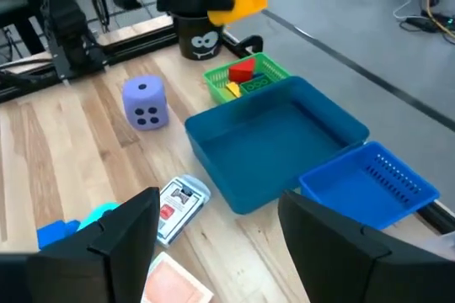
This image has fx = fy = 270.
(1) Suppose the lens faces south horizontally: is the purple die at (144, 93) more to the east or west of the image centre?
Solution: East.
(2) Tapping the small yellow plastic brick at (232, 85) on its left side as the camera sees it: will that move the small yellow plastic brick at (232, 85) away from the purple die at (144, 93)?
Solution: Yes.
